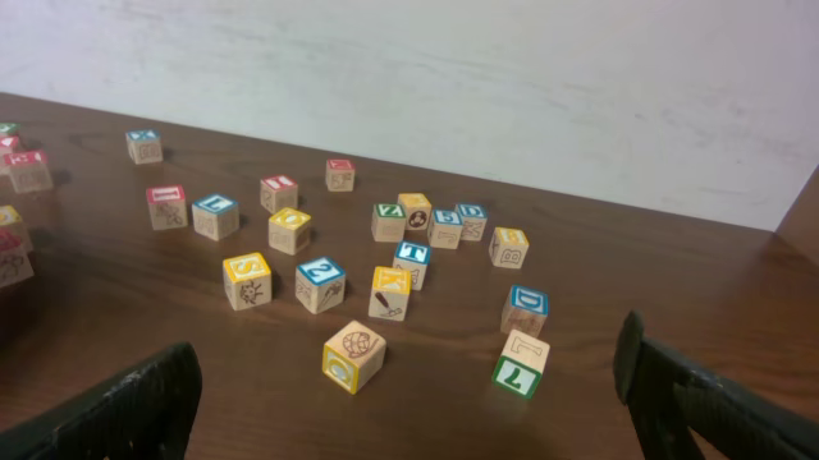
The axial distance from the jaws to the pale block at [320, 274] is 0.212 m.
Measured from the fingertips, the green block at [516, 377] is 0.225 m away.
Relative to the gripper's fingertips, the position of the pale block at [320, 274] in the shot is higher.
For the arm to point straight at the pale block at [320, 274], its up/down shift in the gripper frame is 0.099 m down.
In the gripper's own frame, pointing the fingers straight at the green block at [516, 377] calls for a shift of 0.078 m right and 0.147 m down.
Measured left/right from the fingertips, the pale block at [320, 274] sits 0.069 m left.
